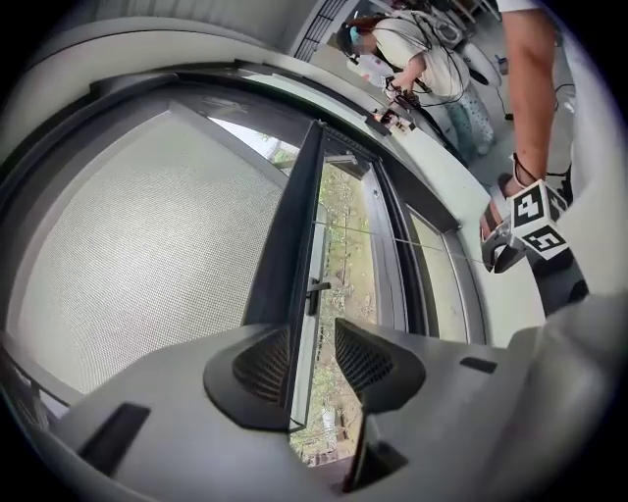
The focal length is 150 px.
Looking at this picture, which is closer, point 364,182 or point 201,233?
point 201,233

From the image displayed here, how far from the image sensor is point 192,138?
336 millimetres

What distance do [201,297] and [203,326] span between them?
2.49 inches

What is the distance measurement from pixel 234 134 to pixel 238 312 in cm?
57.0

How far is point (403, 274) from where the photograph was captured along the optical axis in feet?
0.762

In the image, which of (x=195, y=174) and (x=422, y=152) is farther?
(x=422, y=152)

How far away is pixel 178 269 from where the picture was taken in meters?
0.251

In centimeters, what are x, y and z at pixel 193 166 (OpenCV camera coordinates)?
(-34.2, -24.1, 32.9)

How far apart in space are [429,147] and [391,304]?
1421mm

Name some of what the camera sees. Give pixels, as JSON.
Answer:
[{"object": "bottom bar", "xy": [289, 244]}]

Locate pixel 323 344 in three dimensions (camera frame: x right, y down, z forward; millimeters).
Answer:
(33, 280, 388)

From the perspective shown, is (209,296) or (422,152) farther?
(422,152)

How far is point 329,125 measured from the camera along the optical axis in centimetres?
38.4

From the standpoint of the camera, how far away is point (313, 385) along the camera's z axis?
0.327 metres

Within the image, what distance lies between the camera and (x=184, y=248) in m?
0.273

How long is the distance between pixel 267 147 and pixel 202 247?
41.7 centimetres

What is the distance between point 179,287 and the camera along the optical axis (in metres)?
0.242

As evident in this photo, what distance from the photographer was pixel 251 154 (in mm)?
465
